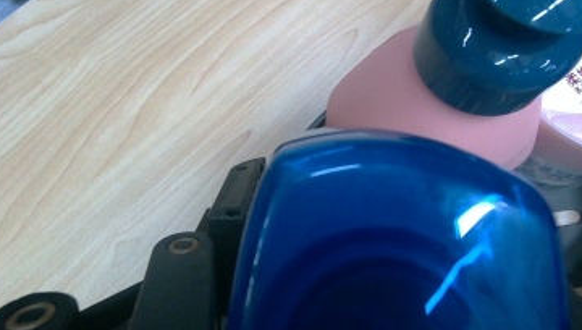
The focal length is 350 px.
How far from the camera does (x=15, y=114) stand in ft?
0.766

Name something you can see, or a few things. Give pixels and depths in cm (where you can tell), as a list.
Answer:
- glossy blue container (396,256)
- capped bottle (437,86): 9.9 cm

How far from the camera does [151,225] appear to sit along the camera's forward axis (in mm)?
207

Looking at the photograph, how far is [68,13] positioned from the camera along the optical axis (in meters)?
0.254

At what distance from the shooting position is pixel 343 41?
0.765ft

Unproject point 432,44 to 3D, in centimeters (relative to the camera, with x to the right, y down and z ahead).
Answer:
(3.7, -3.1, 9.2)

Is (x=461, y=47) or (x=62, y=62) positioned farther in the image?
(x=62, y=62)

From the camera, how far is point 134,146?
0.222 meters

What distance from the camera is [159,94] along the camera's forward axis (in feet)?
0.757

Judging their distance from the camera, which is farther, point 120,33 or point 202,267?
point 120,33

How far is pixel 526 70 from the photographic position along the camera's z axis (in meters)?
0.081

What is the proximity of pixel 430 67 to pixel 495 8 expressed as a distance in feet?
0.081

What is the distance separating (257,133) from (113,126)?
93 millimetres

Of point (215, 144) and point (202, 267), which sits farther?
point (215, 144)

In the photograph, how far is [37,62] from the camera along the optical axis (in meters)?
0.244

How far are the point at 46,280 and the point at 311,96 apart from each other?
19.2 centimetres

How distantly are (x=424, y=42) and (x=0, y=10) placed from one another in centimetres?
136.4

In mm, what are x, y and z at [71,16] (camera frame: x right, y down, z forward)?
(-156, -105, 253)
